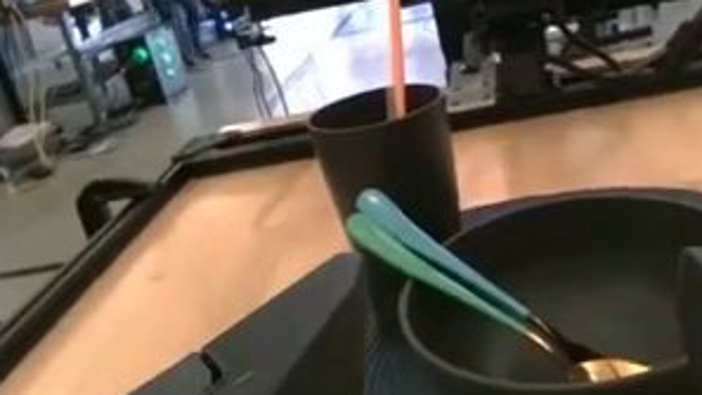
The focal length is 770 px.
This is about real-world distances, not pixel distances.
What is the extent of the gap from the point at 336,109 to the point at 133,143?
4.056 m

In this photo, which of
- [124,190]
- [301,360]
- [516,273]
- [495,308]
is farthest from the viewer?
[124,190]

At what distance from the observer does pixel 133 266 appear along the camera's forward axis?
64.6cm

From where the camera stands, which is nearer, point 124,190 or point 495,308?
point 495,308

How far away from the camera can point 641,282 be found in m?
0.358

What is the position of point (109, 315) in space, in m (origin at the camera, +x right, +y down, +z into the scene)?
(-0.169, 0.083, 0.576)

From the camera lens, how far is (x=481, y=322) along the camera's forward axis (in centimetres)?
35.4

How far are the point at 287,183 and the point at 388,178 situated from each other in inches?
12.21

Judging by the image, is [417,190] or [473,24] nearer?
[417,190]

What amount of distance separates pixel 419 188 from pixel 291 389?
374 mm

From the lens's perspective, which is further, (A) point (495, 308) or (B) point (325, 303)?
(A) point (495, 308)

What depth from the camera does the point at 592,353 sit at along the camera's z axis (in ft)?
1.107

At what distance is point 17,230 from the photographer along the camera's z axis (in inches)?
142.16

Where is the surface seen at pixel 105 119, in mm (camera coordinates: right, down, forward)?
(-1469, -482, 4823)

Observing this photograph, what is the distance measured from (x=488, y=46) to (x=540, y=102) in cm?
7.7

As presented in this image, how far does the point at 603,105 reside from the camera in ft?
2.334

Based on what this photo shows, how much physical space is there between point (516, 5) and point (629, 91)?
13.9 centimetres

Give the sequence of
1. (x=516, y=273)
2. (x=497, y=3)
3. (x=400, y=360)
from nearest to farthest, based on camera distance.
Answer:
1. (x=516, y=273)
2. (x=400, y=360)
3. (x=497, y=3)

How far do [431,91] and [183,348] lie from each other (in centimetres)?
22.5

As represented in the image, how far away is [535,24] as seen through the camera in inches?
28.42

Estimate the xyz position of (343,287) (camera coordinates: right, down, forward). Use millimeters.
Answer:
(-1, 11, 94)

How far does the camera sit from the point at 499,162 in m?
0.654

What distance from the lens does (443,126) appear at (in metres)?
0.446
